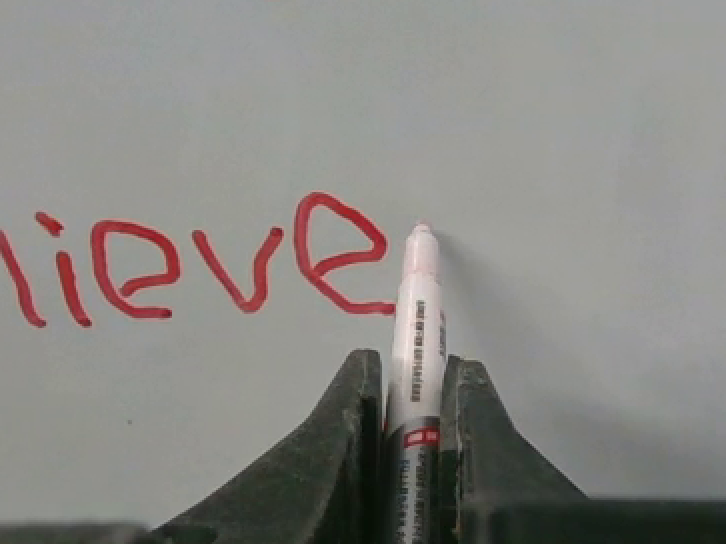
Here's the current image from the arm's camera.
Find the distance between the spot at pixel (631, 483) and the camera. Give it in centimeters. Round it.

Maybe 23 cm.

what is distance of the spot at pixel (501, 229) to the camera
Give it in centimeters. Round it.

Roughly 21 cm.

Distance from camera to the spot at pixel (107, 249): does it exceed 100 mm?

Yes

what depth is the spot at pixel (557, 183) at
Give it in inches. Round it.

It's roughly 8 in from the lens.

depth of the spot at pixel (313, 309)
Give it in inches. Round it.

The camera is 9 in from the spot at pixel (313, 309).

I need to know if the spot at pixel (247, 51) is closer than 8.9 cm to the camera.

No

